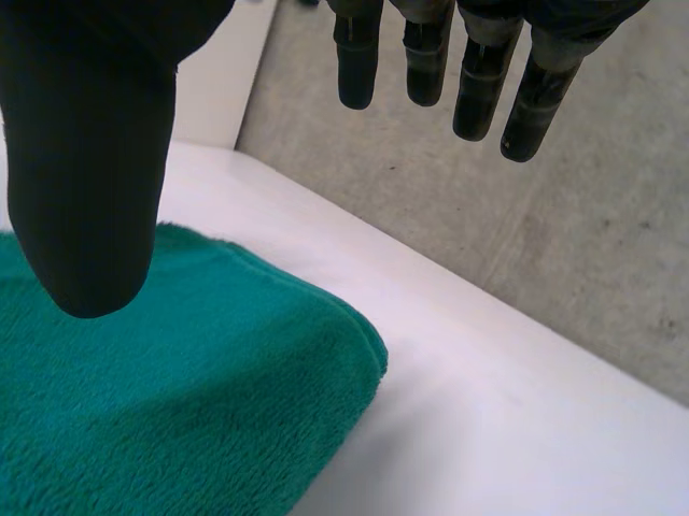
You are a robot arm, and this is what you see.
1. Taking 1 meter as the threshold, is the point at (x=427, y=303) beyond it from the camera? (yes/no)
No.
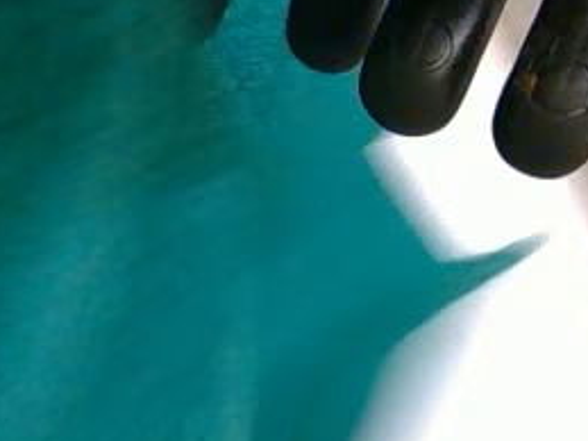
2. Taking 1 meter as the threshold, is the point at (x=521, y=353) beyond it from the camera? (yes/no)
No.
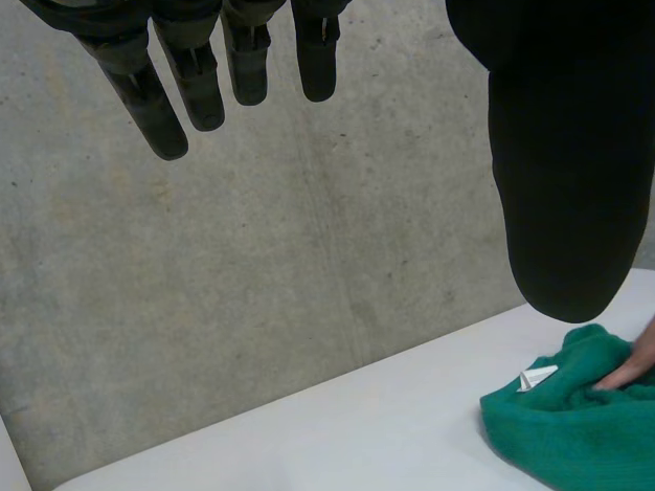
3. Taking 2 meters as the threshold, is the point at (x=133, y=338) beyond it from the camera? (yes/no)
No.
